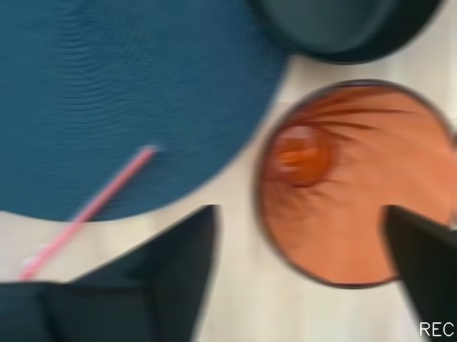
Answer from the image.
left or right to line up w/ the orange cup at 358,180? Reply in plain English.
Right, no doubt.
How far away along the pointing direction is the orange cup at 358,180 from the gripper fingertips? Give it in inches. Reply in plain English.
Looks like 7.5 inches.
